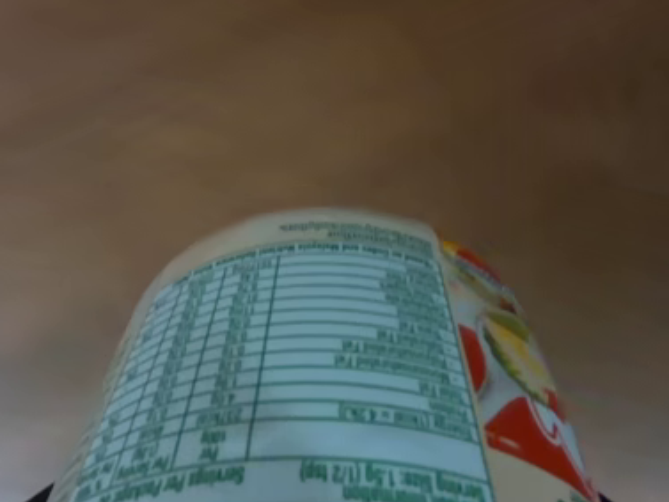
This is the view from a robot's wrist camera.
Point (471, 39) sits 0.25 meters from the camera.
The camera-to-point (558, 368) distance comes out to 0.22 meters.
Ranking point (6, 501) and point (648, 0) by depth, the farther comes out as point (648, 0).
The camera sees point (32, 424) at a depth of 0.21 meters.
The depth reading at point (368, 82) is 0.25 meters.
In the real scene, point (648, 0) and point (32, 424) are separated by 0.31 meters, point to point.
